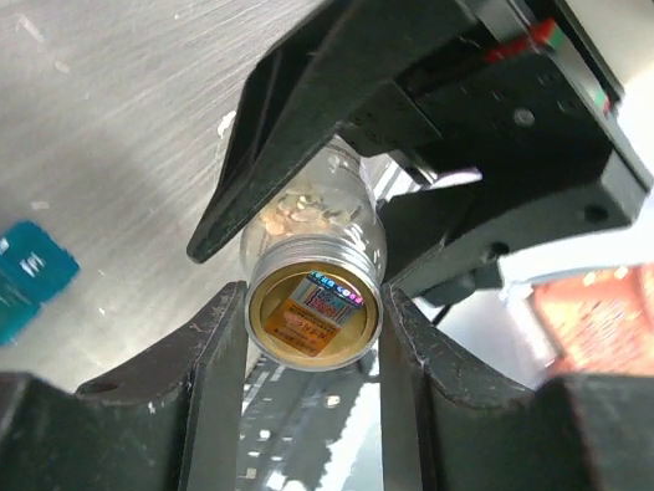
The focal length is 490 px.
<question>Work out how far the bottle near (313, 301) is from the camera's viewpoint. Use a full sentence.</question>
<answer>The distance between the lens and the bottle near (313, 301) is 135mm.</answer>
<question>Estimate the distance from the camera to the spot at pixel (133, 296). Use a full sentence.</question>
<answer>The estimated depth of the spot at pixel (133, 296) from the camera is 304mm.</answer>
<question>Is the spot at pixel (280, 312) farther from the camera than the spot at pixel (226, 388), or is it the other way around? Use a full sentence.</question>
<answer>Of the spot at pixel (280, 312) and the spot at pixel (226, 388), the more distant from the viewpoint is the spot at pixel (280, 312).</answer>
<question>Quick one: depth of the spot at pixel (138, 50)? Use a full sentence.</question>
<answer>Looking through the camera, the spot at pixel (138, 50) is about 350mm away.</answer>
<question>Let me know the depth of the spot at pixel (470, 81). Use a full sentence.</question>
<answer>Measured from the camera, the spot at pixel (470, 81) is 141mm away.</answer>
<question>Work out how far the spot at pixel (49, 96) is from the camera's viewpoint. Use a full sentence.</question>
<answer>The estimated depth of the spot at pixel (49, 96) from the camera is 292mm.</answer>
<question>So how far away from us is the spot at pixel (55, 157) in this picture? Tell me briefly.</question>
<answer>The spot at pixel (55, 157) sits 287mm from the camera.</answer>
<question>Find the distance between the bottle near (313, 301) and the spot at pixel (226, 388). Use a full sentence.</question>
<answer>Measured in 3D, the distance from the bottle near (313, 301) to the spot at pixel (226, 388) is 42mm.</answer>
